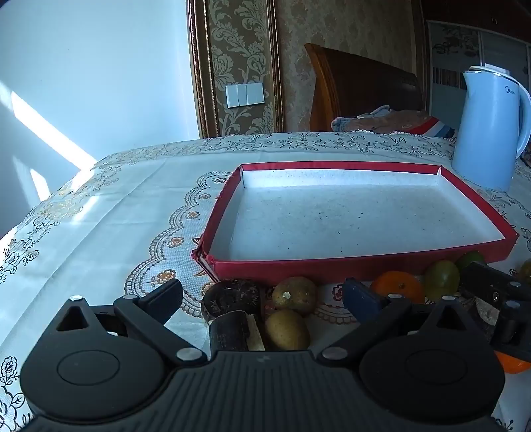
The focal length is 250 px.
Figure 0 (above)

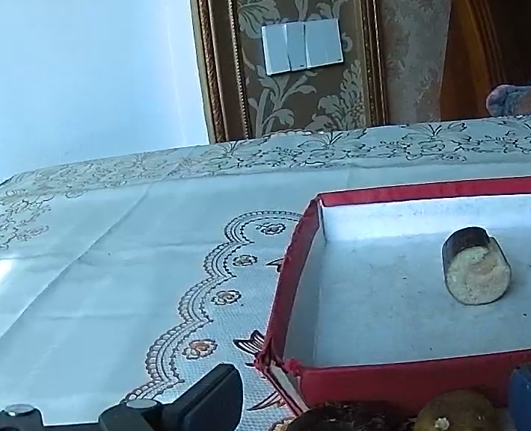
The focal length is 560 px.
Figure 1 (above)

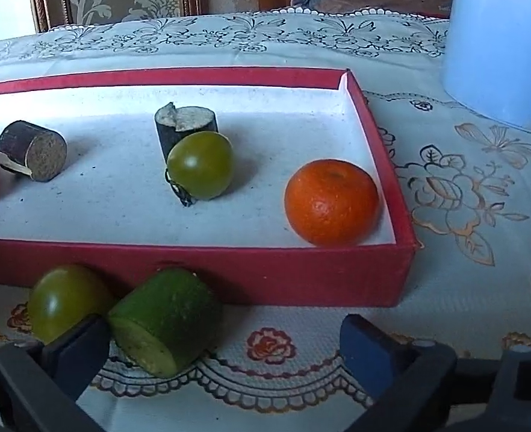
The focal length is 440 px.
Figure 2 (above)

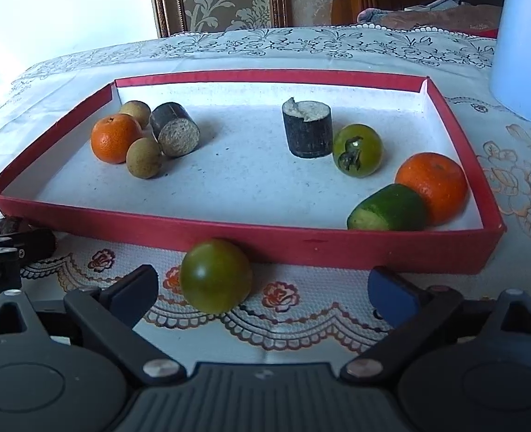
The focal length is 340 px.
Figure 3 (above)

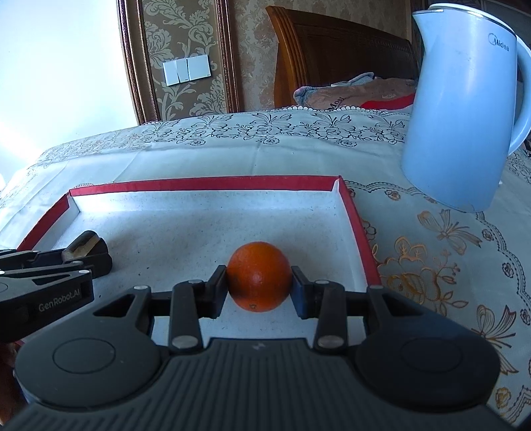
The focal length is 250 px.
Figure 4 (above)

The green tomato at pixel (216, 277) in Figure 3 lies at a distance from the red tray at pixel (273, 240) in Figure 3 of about 0.031 m.
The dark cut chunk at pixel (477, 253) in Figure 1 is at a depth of 0.268 m.
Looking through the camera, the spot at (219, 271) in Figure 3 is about 0.142 m away.
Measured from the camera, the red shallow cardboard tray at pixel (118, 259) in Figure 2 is 0.159 m away.
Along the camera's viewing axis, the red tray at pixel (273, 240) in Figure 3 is 0.155 m out.
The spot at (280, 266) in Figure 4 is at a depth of 0.120 m.
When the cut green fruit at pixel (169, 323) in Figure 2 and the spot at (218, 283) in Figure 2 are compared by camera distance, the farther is the spot at (218, 283) in Figure 2.
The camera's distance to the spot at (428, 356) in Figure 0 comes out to 0.049 m.
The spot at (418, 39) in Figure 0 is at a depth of 1.792 m.
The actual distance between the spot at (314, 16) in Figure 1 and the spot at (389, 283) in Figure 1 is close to 0.806 m.
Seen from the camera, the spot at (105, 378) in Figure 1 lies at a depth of 0.271 m.
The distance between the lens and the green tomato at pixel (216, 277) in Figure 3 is 0.141 m.
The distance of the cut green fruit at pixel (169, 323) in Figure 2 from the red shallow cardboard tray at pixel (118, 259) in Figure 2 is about 0.035 m.
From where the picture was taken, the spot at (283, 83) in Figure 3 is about 0.292 m away.
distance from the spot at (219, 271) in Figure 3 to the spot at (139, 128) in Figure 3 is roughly 0.164 m
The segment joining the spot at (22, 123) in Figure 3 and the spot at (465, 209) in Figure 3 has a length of 0.477 m.
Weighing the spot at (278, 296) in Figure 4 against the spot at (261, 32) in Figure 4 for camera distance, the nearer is the spot at (278, 296) in Figure 4.
